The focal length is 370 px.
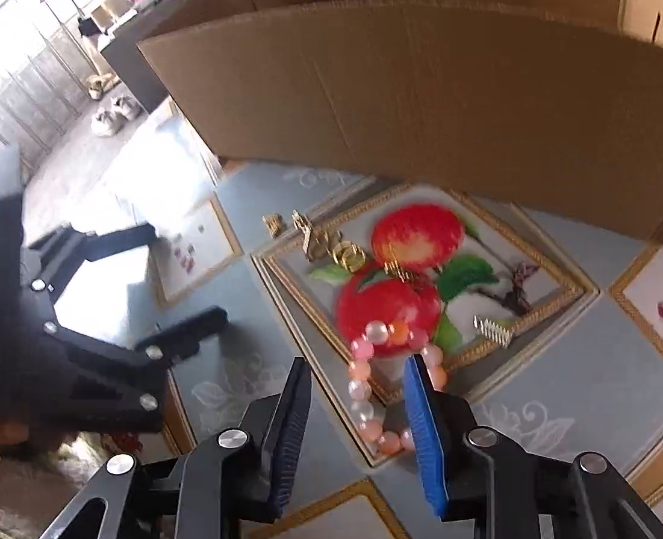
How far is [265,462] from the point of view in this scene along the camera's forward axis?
6.8cm

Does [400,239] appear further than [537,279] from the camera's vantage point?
Yes

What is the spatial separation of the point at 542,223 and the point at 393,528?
0.175m

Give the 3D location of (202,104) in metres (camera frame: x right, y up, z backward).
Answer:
(-0.090, 0.113, -0.226)

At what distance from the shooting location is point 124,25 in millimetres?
1090

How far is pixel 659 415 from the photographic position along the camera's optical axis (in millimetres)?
113

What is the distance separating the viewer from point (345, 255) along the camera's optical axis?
210 millimetres

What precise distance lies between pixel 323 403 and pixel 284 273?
8.0 cm

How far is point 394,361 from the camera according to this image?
0.570 feet

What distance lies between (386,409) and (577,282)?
118 mm

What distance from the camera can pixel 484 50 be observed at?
0.382ft

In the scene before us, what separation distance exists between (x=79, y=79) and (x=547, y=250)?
2.783 meters

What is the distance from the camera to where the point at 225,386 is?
193mm

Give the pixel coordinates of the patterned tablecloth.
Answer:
(559, 413)

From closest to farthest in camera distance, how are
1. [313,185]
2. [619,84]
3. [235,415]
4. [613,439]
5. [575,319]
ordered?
1. [619,84]
2. [613,439]
3. [575,319]
4. [235,415]
5. [313,185]

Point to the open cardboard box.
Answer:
[444, 82]

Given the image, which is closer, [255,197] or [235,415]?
[235,415]

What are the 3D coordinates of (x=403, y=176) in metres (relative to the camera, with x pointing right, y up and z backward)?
(0.044, 0.057, -0.221)

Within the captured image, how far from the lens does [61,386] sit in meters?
0.132

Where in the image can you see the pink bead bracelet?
(388, 386)
